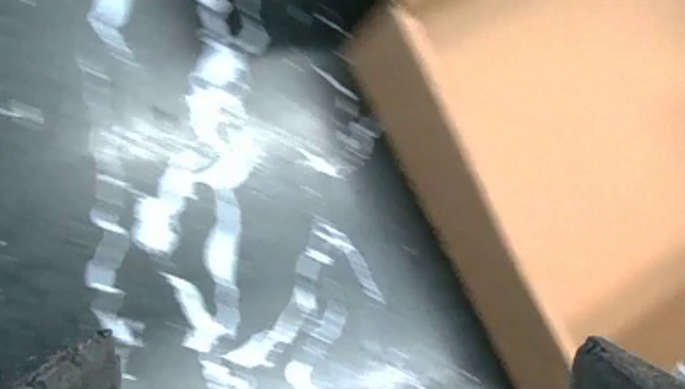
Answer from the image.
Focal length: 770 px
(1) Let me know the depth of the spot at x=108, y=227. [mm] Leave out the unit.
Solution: 301
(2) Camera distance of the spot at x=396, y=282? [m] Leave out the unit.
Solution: 0.337
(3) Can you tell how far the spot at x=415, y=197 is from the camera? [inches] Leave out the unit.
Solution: 13.5
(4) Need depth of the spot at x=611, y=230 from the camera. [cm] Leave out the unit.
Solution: 37.2
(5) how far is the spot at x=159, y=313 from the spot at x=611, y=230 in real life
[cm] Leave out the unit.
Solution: 21.8
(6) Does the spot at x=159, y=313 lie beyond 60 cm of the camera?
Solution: no
